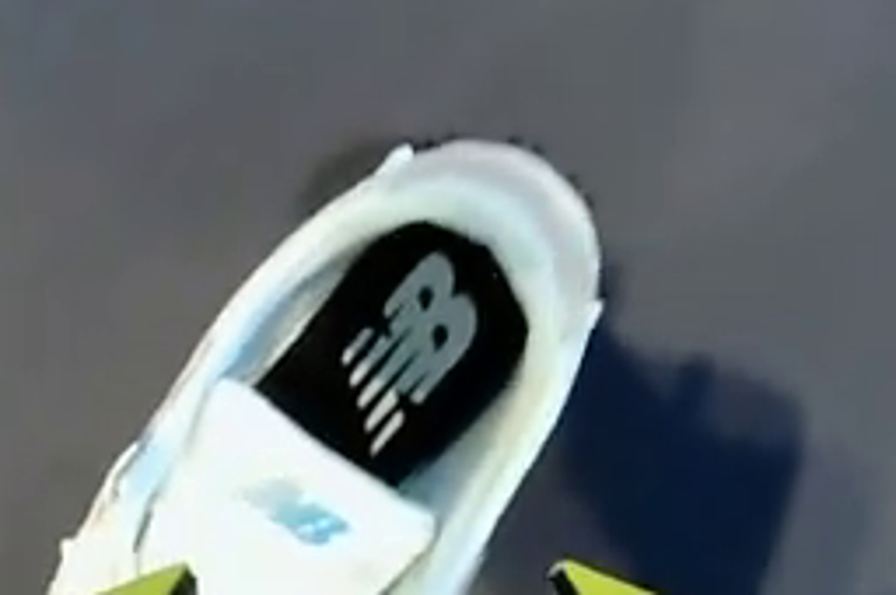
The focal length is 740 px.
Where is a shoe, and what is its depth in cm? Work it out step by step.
Pixel: (372, 491)
Edge pixels: (184, 371), (473, 569)
Apparent size = sqrt((473 - 184)^2 + (569 - 371)^2) = 350 px
True size: about 8.9 cm
Distance from the camera = focal length * true size / apparent size = 740 * 8.9 / 350 = 18.8 cm
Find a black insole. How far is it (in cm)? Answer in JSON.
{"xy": [411, 344], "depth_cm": 22.7}
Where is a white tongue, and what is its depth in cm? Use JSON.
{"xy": [288, 533], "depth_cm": 17.5}
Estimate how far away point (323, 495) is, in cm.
17.7
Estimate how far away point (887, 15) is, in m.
0.253
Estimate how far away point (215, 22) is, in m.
0.277
